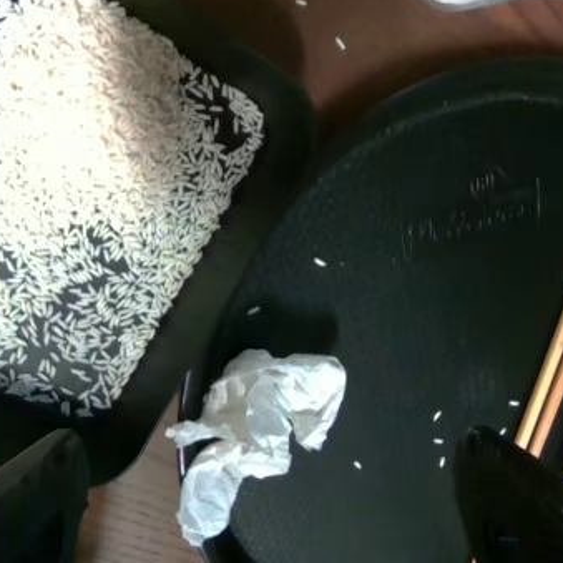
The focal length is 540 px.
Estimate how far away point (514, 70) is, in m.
0.264
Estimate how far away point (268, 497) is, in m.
0.293
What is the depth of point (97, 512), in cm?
26.7
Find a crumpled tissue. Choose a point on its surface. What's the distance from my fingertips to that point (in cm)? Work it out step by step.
Where the fingertips would meet: at (265, 457), depth ≈ 9.5 cm
Crumpled tissue: at (261, 422), depth ≈ 23.4 cm
Ahead = object depth − fingertip depth = 23.4 − 9.5 = 13.9 cm
Right of the fingertips ≈ -0.3 cm
Down from the fingertips ≈ 3.4 cm
Distance = √(ahead² + right² + down²) = √(13.9² + (-0.3)² + 3.4²) = 14.3 cm
